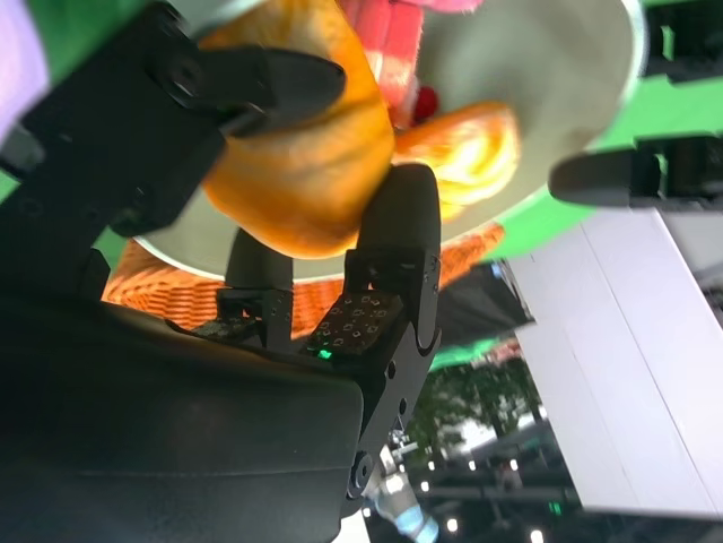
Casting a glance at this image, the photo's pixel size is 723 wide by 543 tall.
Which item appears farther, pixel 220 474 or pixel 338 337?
pixel 338 337

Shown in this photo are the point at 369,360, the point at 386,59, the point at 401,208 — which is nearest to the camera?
the point at 369,360

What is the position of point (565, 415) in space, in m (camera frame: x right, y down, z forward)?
(1.112, 0.815, 2.448)

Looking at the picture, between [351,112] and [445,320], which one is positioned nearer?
[351,112]

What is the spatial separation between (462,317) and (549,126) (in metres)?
0.966

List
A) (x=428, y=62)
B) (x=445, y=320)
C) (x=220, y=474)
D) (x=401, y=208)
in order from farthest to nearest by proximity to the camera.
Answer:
(x=445, y=320), (x=428, y=62), (x=401, y=208), (x=220, y=474)

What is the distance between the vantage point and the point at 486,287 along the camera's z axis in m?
1.204

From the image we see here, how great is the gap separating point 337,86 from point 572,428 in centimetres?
275.4

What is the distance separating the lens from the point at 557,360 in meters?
2.445

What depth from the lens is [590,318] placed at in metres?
2.284

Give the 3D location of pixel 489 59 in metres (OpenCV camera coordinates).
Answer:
(0.062, -0.106, 0.220)

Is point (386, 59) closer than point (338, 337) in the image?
No

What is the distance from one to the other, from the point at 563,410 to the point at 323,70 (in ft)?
8.982

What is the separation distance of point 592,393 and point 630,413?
0.197 m

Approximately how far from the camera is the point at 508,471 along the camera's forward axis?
14.374 ft

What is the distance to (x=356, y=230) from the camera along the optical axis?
0.407ft

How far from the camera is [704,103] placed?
420mm

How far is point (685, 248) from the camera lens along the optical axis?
6.749ft

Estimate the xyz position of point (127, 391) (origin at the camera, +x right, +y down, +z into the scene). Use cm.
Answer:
(-2.6, 1.3, 4.8)

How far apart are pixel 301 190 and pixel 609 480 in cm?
278.7

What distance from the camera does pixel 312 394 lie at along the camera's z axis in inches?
2.61

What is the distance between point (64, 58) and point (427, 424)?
13.848ft

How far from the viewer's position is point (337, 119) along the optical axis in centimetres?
10.7
